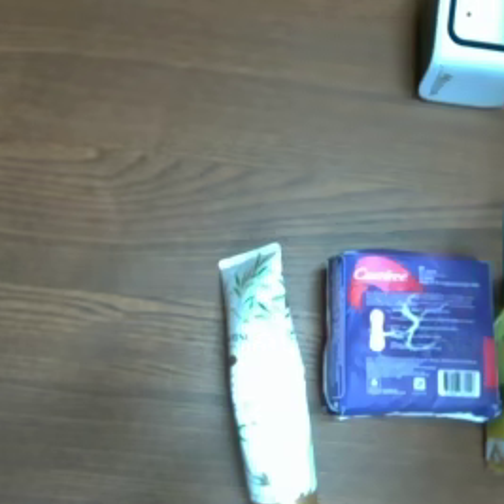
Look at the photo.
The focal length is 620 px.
Operator: If I stand where the camera is, which way do I move my hand to go from the tissue pack at (410, 350) to the tube at (267, 382), right or left?
Robot: left
Operator: If someone who confuses left with right were asked to point at the object on the right here, which would they point at, the tube at (267, 382) or the tissue pack at (410, 350)?
Robot: the tube
